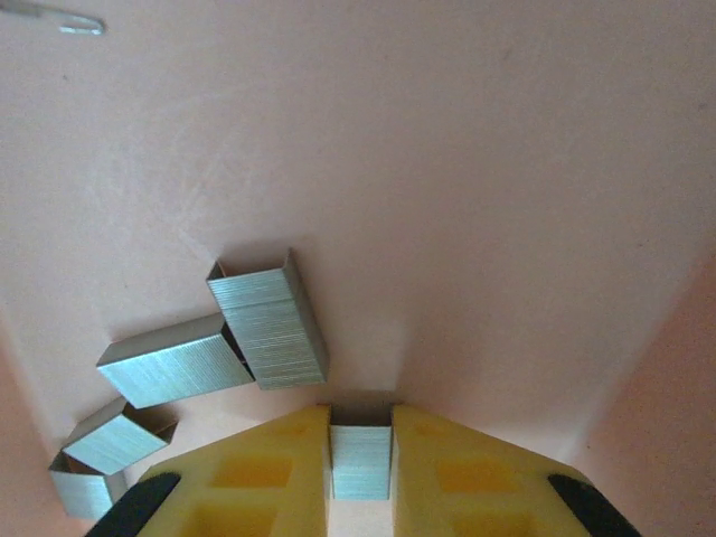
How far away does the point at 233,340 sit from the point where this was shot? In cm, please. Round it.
The point at 233,340 sits about 7 centimetres away.
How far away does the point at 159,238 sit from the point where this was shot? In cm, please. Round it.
The point at 159,238 sits about 7 centimetres away.
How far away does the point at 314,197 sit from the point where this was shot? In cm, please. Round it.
The point at 314,197 sits about 6 centimetres away.
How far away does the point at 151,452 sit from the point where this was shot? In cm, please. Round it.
The point at 151,452 sits about 9 centimetres away.
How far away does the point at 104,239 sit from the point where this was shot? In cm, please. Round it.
The point at 104,239 sits about 7 centimetres away.
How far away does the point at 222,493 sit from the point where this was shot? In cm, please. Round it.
The point at 222,493 sits about 6 centimetres away.
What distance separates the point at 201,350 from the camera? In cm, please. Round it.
Its depth is about 7 centimetres.
